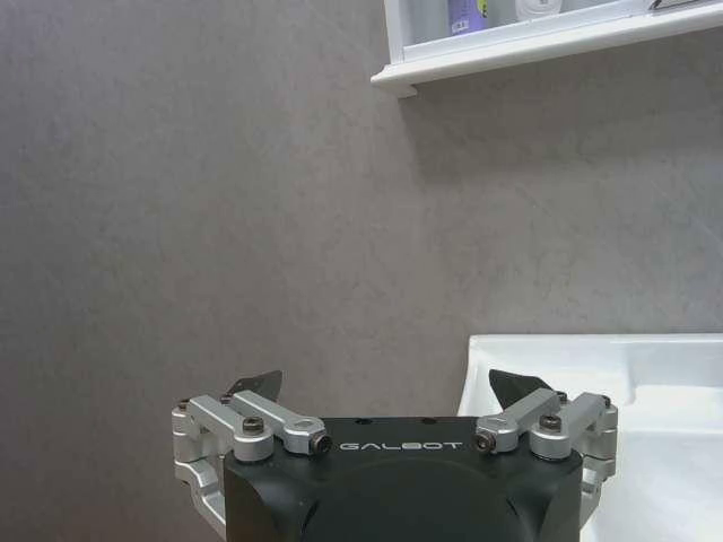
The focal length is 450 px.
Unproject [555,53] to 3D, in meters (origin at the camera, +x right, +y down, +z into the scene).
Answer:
(0.197, -0.230, 0.452)

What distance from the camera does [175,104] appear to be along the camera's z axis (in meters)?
0.751

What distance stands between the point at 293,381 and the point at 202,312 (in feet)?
0.727

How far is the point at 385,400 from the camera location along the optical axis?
77.3 centimetres

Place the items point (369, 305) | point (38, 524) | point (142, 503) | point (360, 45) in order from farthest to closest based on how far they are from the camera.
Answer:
point (38, 524), point (142, 503), point (369, 305), point (360, 45)

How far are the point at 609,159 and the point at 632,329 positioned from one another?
238mm

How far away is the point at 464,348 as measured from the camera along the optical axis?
70.2 centimetres

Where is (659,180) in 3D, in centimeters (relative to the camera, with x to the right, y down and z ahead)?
(37.8, -12.4, 56.3)

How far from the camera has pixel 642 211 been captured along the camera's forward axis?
0.578m

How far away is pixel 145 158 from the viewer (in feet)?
2.617

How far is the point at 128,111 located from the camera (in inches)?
30.84

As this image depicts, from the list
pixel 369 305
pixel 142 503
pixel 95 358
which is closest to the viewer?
pixel 369 305

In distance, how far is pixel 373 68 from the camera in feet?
2.051

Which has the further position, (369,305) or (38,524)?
(38,524)

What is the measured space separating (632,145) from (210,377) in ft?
2.669

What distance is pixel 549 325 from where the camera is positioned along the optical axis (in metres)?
0.652

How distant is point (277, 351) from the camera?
2.682 feet

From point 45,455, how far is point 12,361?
0.851 ft

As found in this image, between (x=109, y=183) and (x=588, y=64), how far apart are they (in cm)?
82.3

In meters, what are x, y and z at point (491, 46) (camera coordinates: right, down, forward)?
(0.142, -0.256, 0.488)

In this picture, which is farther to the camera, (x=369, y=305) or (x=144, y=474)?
(x=144, y=474)

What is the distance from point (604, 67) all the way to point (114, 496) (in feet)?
4.350

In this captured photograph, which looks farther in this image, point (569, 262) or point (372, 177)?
point (372, 177)
